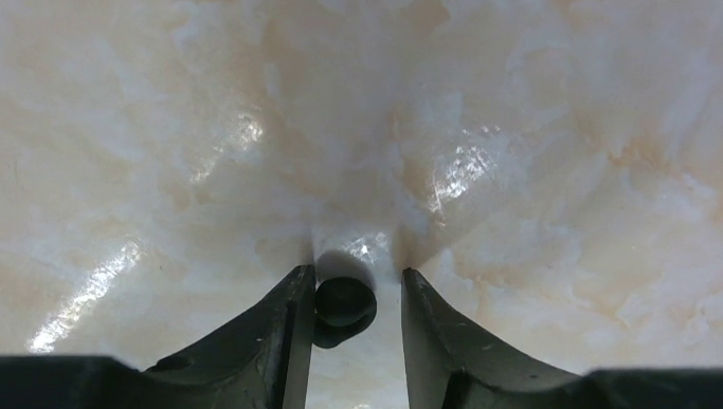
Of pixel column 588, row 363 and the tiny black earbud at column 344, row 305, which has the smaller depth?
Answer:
The tiny black earbud at column 344, row 305
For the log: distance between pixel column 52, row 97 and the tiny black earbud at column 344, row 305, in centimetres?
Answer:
~10.1 cm
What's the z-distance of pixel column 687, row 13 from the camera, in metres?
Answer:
~0.116 m
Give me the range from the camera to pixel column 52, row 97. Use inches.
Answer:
~4.7 in
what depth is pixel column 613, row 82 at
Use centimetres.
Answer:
~12.3 cm
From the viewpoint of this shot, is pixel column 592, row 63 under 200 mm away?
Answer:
Yes
